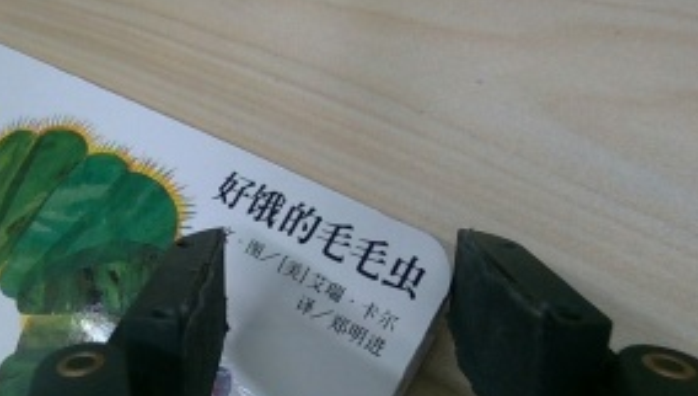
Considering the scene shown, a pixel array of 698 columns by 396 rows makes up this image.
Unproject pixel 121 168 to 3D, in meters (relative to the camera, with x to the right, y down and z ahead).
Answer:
(-0.064, -0.008, 0.145)

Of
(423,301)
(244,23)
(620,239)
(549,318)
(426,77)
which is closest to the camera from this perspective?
(549,318)

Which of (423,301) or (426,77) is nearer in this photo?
(423,301)

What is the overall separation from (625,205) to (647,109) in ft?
0.078

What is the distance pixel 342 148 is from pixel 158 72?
0.068 meters

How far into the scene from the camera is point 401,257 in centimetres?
10.0

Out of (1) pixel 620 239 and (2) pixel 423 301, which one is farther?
(1) pixel 620 239

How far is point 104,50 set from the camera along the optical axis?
0.571ft

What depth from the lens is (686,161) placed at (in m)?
0.123

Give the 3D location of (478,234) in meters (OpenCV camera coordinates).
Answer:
(0.022, 0.007, 0.096)

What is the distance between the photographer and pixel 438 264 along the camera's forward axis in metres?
0.098

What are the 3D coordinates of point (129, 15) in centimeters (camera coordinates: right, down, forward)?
(-7.5, -6.2, 17.8)

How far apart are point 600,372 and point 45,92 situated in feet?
0.554

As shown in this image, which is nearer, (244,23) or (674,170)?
(674,170)

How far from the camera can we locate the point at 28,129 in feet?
0.519

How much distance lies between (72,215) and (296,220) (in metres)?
0.071

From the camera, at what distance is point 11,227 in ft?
0.474

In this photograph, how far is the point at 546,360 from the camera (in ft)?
0.232

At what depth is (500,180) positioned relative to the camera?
0.425ft

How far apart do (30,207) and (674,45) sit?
17.1 centimetres

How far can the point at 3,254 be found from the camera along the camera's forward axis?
140 mm

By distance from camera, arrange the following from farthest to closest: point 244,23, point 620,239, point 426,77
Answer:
point 244,23 → point 426,77 → point 620,239

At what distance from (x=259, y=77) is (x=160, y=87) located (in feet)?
0.107
